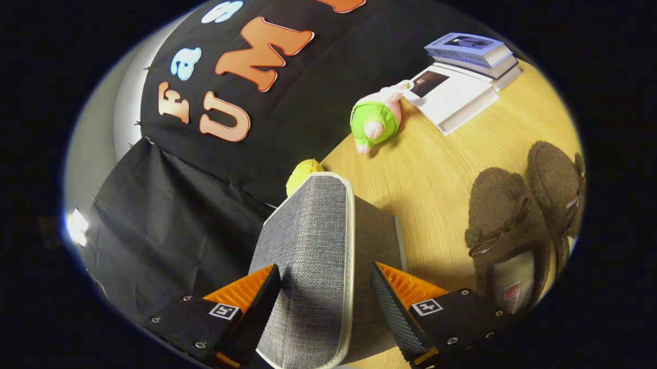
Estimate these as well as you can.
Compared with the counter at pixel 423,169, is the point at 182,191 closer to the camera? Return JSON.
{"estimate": false}
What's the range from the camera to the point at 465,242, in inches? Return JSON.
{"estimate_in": 6.3}
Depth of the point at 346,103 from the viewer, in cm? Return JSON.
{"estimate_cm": 65.7}
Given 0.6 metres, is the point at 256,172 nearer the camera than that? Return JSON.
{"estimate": false}
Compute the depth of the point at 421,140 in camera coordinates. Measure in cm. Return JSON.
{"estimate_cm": 32.6}
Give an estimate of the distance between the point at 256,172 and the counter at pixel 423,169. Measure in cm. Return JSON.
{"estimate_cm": 95.6}
